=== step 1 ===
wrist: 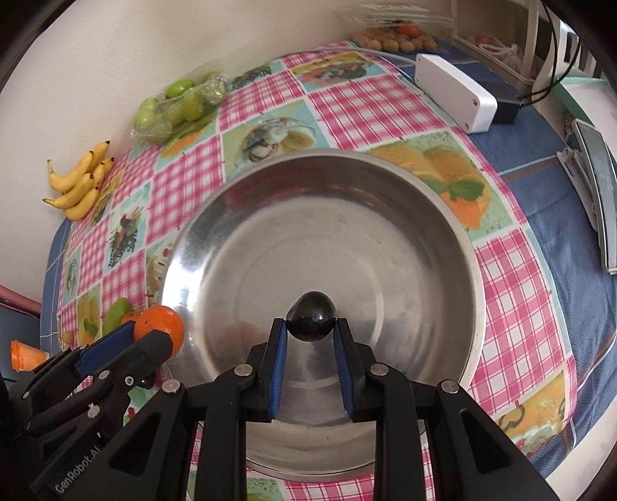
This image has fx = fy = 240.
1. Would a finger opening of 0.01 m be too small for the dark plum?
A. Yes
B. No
A.
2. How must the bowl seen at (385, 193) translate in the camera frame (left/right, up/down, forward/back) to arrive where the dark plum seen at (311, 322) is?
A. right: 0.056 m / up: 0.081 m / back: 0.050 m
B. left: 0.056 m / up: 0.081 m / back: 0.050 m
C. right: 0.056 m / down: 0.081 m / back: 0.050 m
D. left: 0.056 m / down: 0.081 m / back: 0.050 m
D.
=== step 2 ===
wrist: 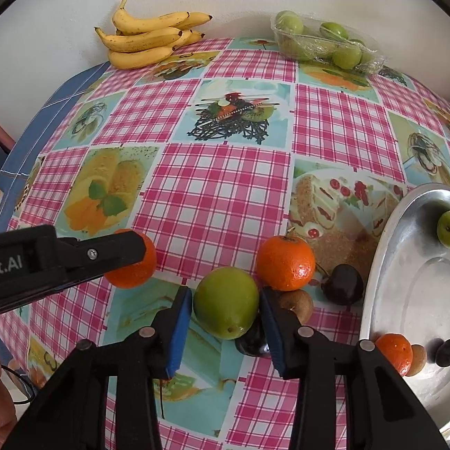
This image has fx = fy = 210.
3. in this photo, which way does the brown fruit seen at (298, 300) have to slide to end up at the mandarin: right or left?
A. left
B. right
A.
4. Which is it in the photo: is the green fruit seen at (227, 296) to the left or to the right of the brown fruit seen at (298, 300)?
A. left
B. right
A.
